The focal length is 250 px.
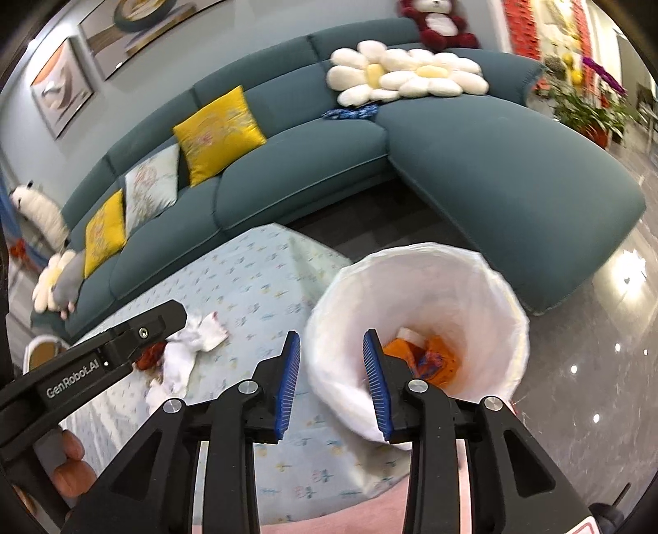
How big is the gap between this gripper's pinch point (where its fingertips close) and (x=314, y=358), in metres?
0.15

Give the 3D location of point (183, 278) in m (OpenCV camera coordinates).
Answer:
(-0.346, 0.005, 0.530)

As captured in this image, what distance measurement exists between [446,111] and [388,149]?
279 millimetres

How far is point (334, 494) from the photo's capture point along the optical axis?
0.20m

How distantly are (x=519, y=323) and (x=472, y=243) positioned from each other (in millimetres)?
331

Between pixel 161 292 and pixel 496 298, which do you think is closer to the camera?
pixel 496 298

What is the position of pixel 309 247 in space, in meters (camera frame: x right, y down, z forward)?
(-0.046, -0.064, 0.554)

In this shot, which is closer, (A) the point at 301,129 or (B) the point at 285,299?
(B) the point at 285,299

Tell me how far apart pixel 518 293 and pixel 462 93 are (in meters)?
0.97

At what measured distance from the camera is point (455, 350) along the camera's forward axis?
402 millimetres

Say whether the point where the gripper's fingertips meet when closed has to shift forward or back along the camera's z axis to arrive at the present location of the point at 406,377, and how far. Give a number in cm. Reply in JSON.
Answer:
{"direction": "back", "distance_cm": 4.2}

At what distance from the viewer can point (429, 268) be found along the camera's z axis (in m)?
0.35

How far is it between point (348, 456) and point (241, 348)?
0.722ft

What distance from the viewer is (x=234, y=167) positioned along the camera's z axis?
3.234 feet

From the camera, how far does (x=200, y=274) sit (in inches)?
20.28

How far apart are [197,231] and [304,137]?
1.835ft

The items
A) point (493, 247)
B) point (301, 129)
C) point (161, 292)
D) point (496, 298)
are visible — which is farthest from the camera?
point (301, 129)

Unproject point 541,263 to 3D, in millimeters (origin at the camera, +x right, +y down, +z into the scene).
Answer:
(385, -23, 349)

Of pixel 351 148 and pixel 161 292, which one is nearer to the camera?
pixel 161 292

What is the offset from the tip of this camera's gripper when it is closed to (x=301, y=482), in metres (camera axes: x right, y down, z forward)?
(-0.034, 0.193, 0.085)

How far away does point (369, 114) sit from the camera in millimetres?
911

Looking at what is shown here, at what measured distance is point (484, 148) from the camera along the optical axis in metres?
0.52

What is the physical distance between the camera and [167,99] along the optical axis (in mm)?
1009

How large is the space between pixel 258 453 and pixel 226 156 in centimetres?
117.1

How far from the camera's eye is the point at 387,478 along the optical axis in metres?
0.21

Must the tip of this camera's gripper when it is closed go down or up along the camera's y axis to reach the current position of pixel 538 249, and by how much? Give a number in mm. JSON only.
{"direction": "up", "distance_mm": 87}

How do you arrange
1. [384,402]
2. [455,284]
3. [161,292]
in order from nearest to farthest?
[384,402] → [455,284] → [161,292]
